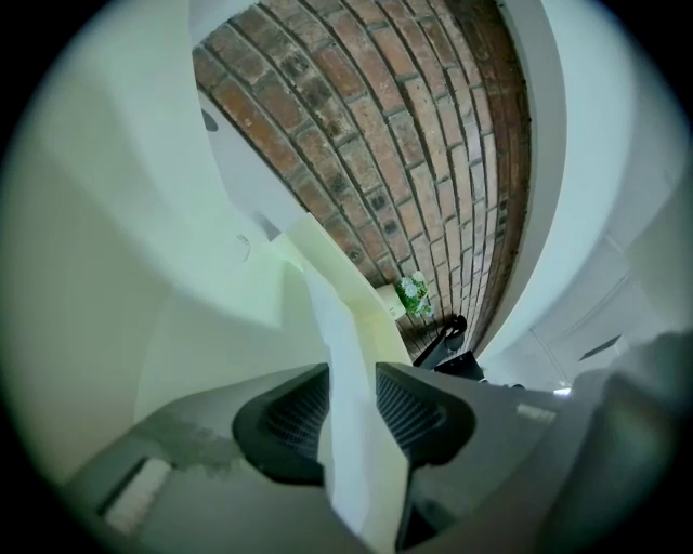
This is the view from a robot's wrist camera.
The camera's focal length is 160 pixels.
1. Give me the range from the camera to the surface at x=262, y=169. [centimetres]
22.9
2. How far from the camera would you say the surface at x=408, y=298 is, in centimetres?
45.1
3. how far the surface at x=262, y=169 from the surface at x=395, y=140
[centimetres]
25.9
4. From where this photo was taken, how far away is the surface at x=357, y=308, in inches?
10.2
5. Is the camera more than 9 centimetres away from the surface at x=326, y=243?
yes
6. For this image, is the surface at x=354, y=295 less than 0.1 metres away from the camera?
no
